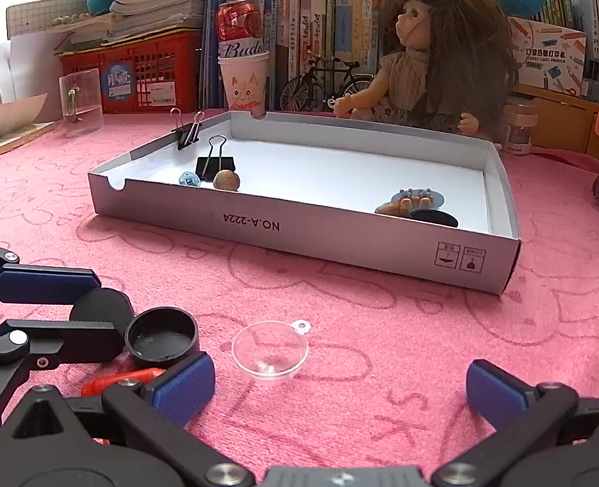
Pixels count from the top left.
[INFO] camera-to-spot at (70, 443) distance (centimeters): 5.8
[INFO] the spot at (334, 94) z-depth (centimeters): 58.8
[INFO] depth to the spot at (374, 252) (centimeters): 21.6
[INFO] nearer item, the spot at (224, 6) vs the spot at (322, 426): spot at (322, 426)
